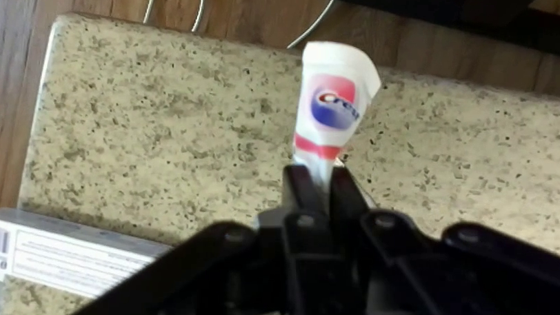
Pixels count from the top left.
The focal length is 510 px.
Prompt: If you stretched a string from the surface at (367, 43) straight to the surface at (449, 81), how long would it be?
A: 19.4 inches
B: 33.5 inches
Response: B

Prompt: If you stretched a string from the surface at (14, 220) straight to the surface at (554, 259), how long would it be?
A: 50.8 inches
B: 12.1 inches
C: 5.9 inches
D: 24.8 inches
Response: B

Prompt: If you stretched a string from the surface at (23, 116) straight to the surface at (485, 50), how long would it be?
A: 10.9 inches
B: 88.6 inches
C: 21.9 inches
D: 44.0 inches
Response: D

